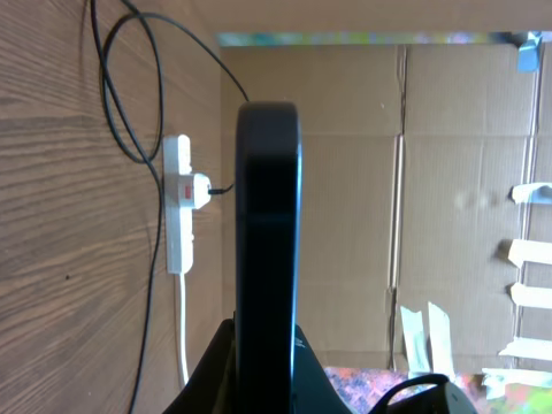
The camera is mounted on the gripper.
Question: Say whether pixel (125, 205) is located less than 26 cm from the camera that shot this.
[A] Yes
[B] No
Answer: B

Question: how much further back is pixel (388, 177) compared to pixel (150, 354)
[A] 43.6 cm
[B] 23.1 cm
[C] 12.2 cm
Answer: A

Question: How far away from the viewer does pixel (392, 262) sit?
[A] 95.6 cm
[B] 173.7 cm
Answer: A

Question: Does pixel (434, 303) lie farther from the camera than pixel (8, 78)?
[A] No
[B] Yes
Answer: B

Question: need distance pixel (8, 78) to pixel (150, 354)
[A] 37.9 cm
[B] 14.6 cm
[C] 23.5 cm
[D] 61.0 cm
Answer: A

